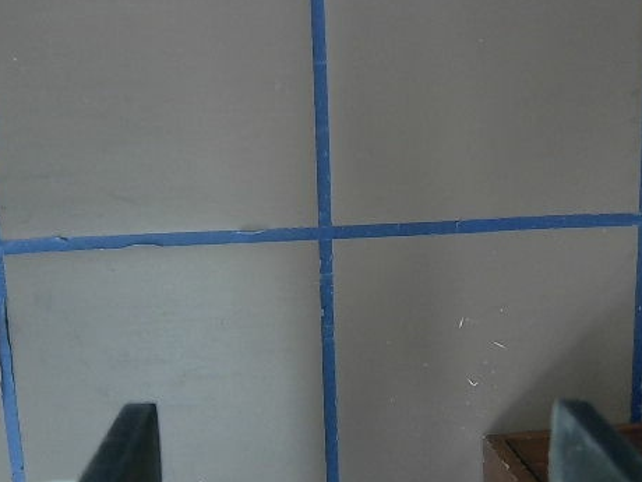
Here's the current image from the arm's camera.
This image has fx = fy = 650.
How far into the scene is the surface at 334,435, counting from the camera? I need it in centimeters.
Approx. 49.4 centimeters
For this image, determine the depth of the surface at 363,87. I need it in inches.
Approx. 18.1 inches
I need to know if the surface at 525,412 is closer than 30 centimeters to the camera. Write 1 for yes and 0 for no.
0
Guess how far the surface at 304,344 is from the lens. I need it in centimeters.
Approx. 48.3 centimeters
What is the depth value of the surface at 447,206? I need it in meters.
Approx. 0.475 meters
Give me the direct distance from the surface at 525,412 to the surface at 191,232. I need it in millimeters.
Approx. 286 millimeters
